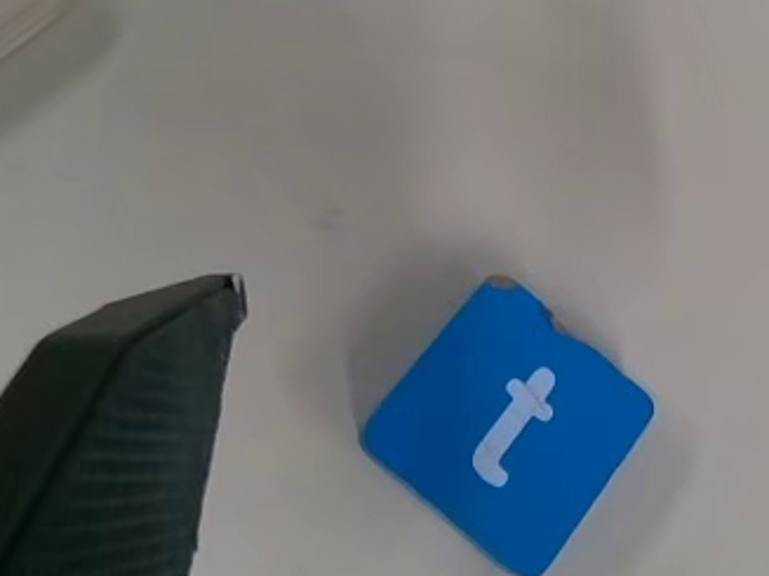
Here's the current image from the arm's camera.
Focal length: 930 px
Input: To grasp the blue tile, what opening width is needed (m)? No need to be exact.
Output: 0.03
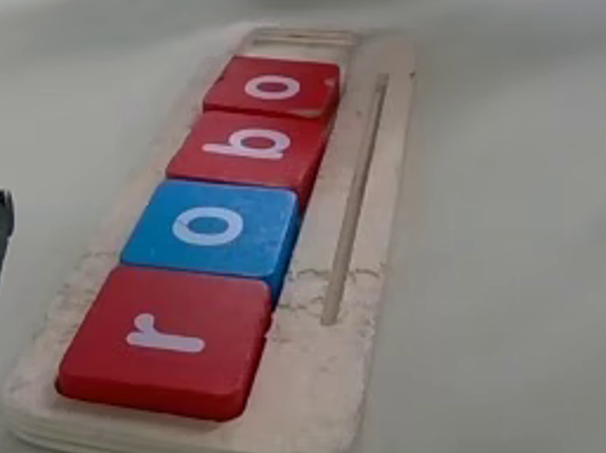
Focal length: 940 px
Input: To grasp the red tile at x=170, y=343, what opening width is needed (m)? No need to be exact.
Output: 0.03
